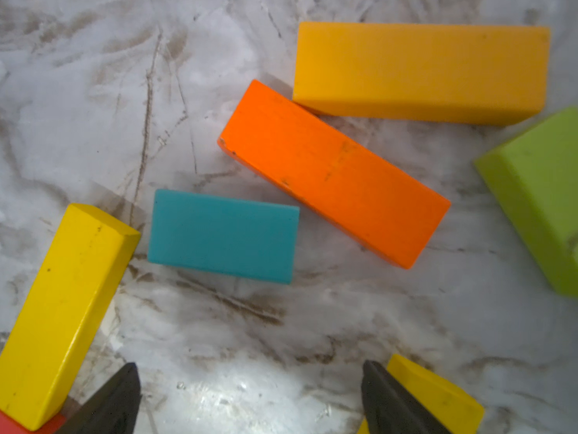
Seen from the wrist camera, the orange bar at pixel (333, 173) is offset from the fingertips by 3.0 centimeters to the right.
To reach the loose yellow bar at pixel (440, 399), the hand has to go right.
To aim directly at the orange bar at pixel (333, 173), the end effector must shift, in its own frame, up.
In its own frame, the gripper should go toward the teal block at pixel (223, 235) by 1.2 centimeters to the left and 3.8 centimeters up.
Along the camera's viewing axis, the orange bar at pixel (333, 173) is 10.2 centimeters out.
